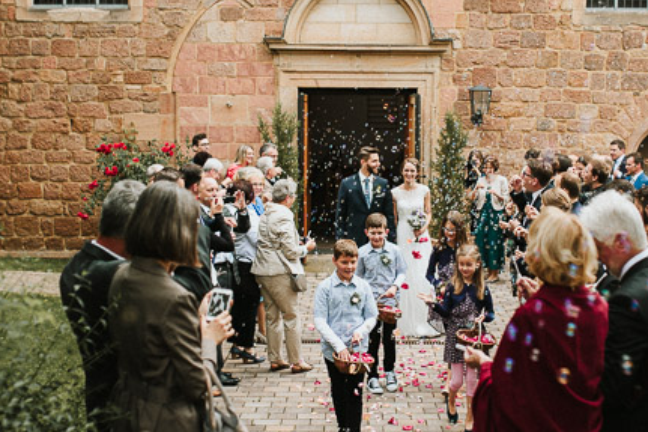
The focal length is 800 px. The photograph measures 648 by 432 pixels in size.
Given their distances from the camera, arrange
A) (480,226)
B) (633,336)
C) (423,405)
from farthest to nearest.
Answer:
(480,226) > (423,405) > (633,336)

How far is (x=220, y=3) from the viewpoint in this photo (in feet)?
42.6

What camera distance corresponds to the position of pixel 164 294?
3.22m

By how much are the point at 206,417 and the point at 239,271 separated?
4608 millimetres

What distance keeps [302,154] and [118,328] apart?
10.1 m

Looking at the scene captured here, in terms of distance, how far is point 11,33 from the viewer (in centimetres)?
1328

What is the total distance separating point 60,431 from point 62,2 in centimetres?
1162

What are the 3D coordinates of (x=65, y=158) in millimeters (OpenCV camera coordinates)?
(-4251, -951, 13411)

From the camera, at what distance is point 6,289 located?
3.39 metres

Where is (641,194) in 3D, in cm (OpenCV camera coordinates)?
(246, -16, 605)

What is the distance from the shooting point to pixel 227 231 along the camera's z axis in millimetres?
6888

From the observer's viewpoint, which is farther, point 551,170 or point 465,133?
point 465,133

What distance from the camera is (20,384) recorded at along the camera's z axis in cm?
288

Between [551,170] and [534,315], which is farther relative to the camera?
[551,170]

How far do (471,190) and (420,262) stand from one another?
3.53 m

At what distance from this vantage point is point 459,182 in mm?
12648

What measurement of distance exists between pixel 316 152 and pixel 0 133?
8.73 m

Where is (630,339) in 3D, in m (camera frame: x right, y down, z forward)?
(1.26, 0.51, 3.23)

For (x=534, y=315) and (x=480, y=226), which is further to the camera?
(x=480, y=226)

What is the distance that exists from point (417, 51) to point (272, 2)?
2502 millimetres

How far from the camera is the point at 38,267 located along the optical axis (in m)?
12.3

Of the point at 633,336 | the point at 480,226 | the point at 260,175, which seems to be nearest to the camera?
the point at 633,336

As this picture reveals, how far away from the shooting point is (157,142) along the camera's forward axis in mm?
13228
